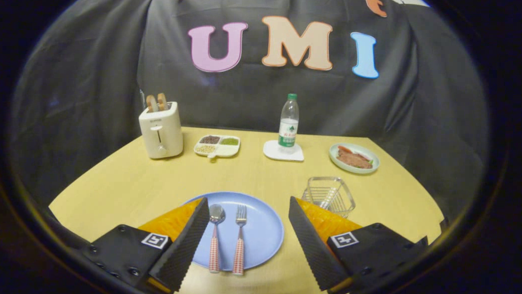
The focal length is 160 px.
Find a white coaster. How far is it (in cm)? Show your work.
Location: (288, 153)
Opposite edges: (263, 148), (302, 153)
Apparent size = √((302 - 263)² + (153 - 148)²) = 39 px
Physical size ≈ 14.7 cm
Depth = focal length × physical size / apparent size = 160 × 14.7 / 39 = 60.3 cm
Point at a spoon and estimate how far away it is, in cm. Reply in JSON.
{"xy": [217, 213], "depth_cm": 29.1}
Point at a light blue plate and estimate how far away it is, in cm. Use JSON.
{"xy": [263, 232], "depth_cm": 25.9}
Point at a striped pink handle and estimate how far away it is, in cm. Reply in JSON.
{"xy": [215, 247], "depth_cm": 20.5}
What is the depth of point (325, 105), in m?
0.755
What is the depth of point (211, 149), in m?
0.550
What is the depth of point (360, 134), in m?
0.767
